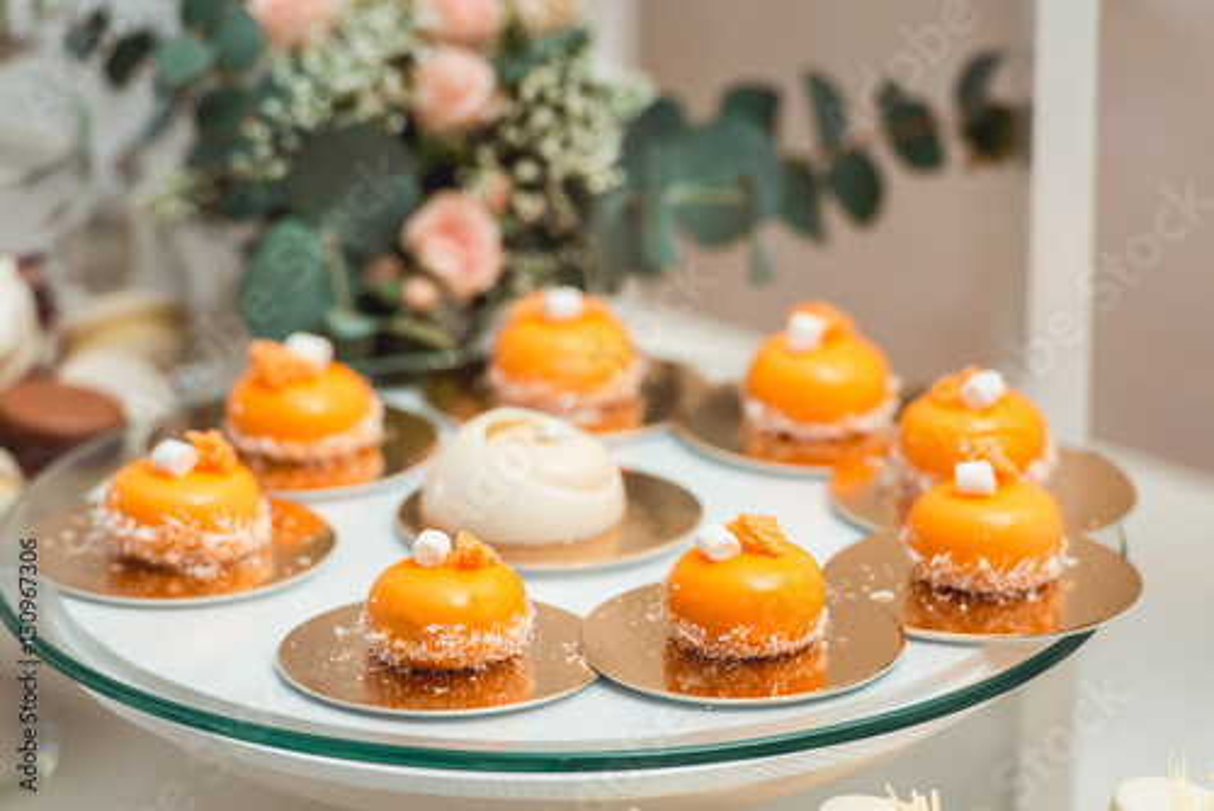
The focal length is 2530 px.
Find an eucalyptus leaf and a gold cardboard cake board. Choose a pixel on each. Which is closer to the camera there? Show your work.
Eucalyptus leaf: pixel (355, 185), depth ≈ 96.2 cm
Gold cardboard cake board: pixel (736, 681), depth ≈ 67.2 cm
Comparison: 67.2 < 96.2
Closer: gold cardboard cake board
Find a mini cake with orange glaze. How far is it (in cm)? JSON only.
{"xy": [447, 608], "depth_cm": 67.2}
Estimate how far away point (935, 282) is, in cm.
126.0
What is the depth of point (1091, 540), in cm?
76.5
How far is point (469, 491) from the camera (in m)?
0.762
